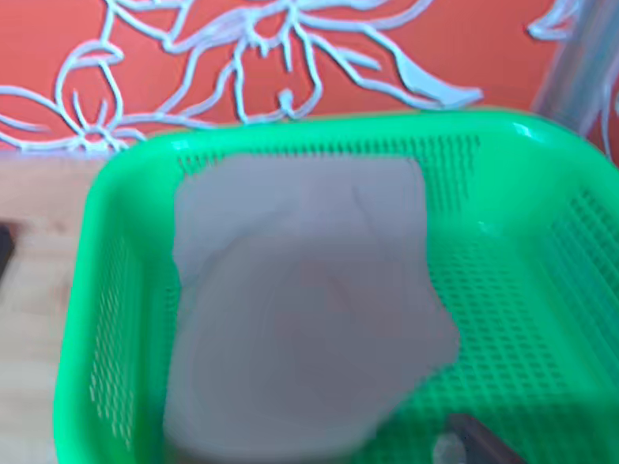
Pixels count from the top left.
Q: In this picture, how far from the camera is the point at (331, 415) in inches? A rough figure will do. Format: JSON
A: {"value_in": 15}
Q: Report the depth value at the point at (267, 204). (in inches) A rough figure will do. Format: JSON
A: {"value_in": 17}
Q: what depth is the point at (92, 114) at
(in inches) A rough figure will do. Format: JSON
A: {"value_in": 22}
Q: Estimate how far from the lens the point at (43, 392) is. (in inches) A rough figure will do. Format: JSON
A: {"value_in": 15}
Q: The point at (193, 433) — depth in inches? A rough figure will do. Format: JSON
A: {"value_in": 14}
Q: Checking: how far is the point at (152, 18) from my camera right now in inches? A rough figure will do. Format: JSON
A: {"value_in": 19}
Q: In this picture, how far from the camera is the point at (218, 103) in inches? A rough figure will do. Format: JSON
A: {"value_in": 22}
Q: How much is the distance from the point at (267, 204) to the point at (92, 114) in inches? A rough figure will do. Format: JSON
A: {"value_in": 10}
